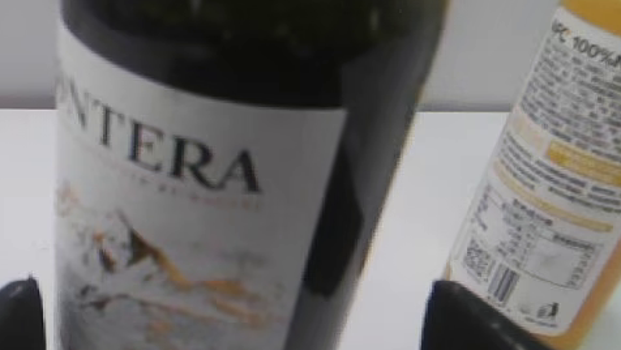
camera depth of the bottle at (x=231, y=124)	85 millimetres
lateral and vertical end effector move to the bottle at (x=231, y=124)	1 millimetre left, then 47 millimetres up
